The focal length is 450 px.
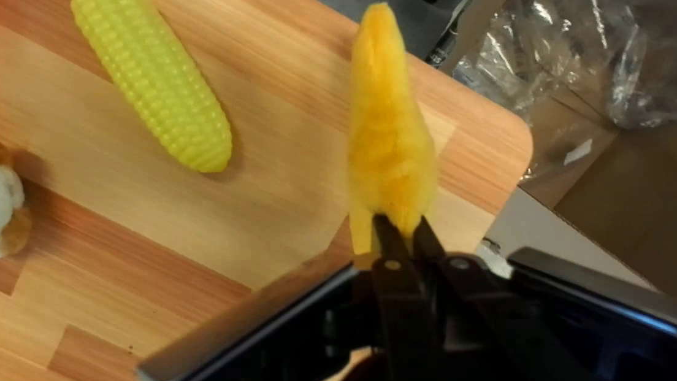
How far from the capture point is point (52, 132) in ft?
0.683

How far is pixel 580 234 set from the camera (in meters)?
0.455

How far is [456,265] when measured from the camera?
12.5cm

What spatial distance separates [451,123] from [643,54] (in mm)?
708

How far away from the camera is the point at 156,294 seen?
0.737 ft

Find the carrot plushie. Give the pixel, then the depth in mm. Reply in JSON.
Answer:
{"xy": [390, 135], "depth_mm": 164}

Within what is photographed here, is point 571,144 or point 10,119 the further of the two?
point 571,144

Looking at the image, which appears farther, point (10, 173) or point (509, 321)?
point (10, 173)

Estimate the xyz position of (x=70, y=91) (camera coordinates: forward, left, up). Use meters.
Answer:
(0.205, 0.123, 0.045)

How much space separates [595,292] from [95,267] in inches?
8.44

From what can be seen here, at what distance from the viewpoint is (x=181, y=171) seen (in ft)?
0.700

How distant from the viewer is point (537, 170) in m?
0.787

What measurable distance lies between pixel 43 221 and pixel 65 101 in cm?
6.0

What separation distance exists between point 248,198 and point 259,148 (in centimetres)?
2.5

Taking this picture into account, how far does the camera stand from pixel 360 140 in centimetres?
17.2

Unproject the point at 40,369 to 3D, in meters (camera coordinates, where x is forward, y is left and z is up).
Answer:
(0.230, 0.155, -0.093)

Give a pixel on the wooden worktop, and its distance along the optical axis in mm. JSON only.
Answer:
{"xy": [287, 202], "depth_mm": 218}

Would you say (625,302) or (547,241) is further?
(547,241)

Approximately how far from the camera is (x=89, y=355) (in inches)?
9.05
